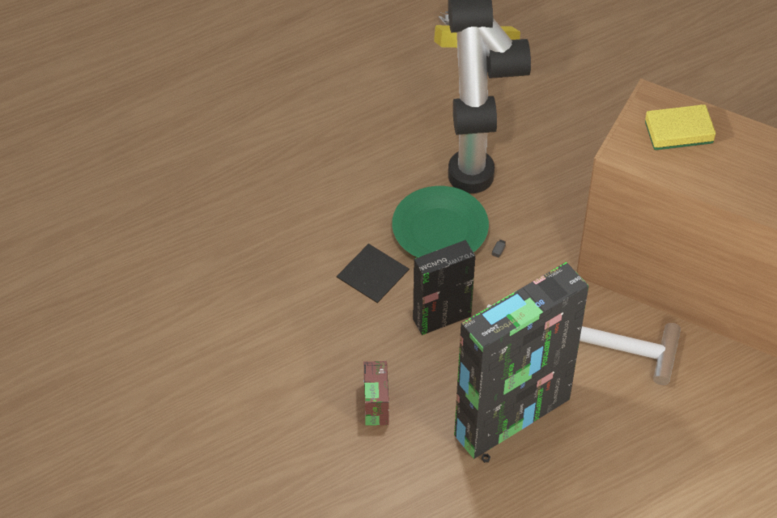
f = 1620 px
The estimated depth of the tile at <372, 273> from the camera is 2.82 m.
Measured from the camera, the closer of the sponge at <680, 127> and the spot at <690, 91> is the sponge at <680, 127>.
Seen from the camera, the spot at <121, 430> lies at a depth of 2.64 m.
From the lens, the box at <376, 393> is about 2.60 m away.
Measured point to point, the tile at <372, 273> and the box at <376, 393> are 0.30 m apart.
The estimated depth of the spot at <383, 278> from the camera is 2.82 m.
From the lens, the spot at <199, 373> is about 2.70 m away.
